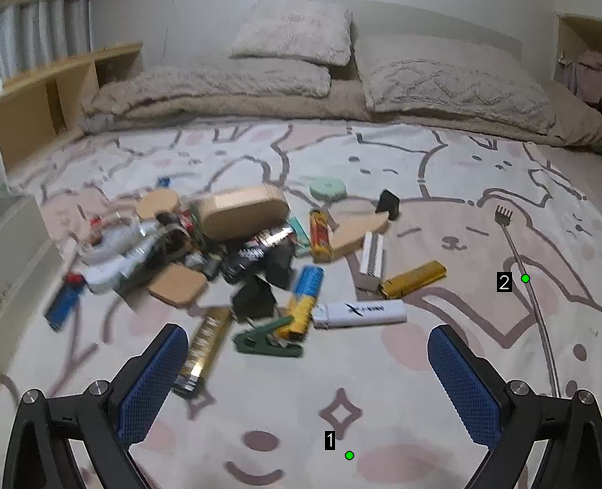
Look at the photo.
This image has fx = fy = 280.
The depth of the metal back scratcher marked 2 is twenty-four centimetres.
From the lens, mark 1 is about fourteen centimetres away.
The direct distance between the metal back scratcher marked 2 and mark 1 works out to twenty-six centimetres.
